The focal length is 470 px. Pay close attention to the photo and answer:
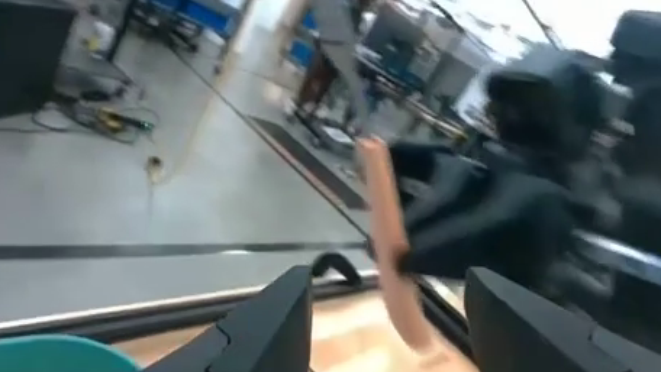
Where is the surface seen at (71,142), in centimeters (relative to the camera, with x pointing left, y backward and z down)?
(130.4, -241.4, -21.7)

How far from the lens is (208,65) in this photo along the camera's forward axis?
517.9 cm

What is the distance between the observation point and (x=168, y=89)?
12.788 ft

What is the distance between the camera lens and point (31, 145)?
2.20m

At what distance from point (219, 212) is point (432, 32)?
3.50 metres

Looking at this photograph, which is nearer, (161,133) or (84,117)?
(84,117)

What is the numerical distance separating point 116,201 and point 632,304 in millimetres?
2269

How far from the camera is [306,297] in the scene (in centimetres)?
9.0

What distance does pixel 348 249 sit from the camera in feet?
10.14

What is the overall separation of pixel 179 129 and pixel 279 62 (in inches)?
112.45

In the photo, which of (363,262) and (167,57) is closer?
(363,262)

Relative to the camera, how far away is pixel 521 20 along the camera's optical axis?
487.8cm

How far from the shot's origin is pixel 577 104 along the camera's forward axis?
22.1 centimetres

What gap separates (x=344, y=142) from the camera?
5091 mm

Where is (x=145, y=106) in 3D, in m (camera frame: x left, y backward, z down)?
(1.277, -3.313, -0.549)

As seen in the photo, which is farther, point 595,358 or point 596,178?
point 596,178

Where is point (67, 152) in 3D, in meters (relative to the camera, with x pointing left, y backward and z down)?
(1.269, -2.308, -0.159)

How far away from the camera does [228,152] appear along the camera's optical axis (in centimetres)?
344.5

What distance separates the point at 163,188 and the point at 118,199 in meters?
0.33

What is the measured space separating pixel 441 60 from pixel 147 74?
9.963ft

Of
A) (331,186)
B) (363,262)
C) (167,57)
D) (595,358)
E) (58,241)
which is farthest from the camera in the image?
(167,57)

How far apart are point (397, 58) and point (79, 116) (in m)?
3.09

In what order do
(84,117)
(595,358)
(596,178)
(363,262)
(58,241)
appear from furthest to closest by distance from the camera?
(363,262) > (84,117) > (58,241) > (596,178) > (595,358)
